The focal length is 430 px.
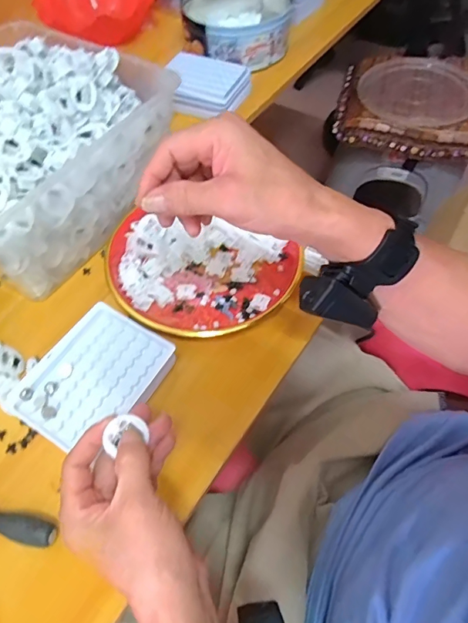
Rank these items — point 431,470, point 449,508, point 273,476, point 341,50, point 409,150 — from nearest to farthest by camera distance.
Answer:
point 449,508 < point 431,470 < point 273,476 < point 409,150 < point 341,50

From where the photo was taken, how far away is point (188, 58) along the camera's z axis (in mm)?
678

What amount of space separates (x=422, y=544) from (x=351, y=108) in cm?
82.2

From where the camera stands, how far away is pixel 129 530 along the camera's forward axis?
26.4cm

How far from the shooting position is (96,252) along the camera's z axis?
1.704ft

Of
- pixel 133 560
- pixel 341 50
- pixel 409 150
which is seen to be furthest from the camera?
pixel 341 50

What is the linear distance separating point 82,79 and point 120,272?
20.9cm

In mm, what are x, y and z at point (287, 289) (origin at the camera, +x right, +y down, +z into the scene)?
(58, -24, 485)

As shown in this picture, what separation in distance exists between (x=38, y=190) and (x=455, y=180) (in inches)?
32.46

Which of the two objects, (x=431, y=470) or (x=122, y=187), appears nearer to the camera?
(x=431, y=470)

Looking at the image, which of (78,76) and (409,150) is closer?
(78,76)

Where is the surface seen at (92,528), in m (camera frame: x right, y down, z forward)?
(-0.091, 0.140, 0.268)

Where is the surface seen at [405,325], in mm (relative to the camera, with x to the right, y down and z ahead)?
(146, 13, 389)

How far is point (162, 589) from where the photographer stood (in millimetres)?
254

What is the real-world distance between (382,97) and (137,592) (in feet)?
3.104

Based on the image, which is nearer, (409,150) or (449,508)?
(449,508)

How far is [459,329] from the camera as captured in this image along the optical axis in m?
0.370

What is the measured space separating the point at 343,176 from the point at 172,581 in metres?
0.927

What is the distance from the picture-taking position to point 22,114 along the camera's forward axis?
43.0 centimetres

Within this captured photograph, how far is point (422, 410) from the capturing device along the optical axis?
470 mm

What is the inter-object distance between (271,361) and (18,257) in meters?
0.282

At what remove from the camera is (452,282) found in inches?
13.93

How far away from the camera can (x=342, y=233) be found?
0.320 metres
